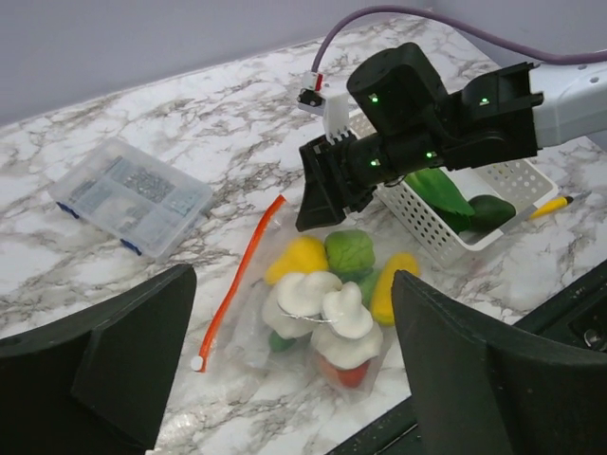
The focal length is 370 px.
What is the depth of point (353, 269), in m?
0.49
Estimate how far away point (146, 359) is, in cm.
10.6
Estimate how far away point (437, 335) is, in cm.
9.6
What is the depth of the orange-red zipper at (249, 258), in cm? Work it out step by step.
Actual size ≈ 26.6 cm
Opposite edges: (196, 371), (279, 195)
Size in pixels = √((279 - 196)² + (371 - 195)²) = 195 px
Depth = focal length × actual size / size in pixels = 370 × 26.6 / 195 = 50.5 cm
